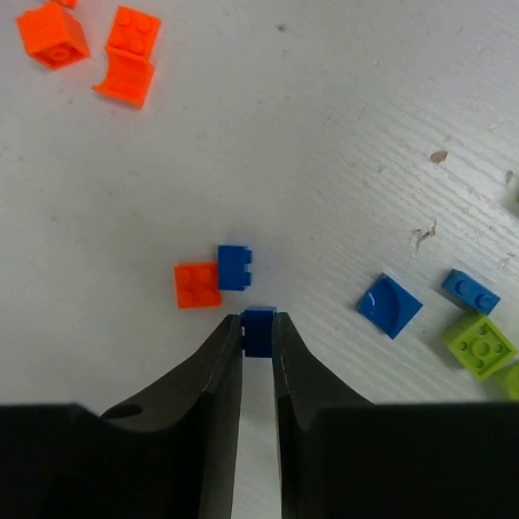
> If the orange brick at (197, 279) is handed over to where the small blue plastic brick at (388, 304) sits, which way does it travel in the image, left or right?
right
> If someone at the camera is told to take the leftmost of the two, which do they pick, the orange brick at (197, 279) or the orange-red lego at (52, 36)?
the orange-red lego
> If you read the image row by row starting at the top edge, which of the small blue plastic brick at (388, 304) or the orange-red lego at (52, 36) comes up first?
the orange-red lego
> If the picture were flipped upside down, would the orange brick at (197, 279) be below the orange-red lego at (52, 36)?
no
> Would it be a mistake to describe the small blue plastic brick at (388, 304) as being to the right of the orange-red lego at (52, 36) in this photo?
no
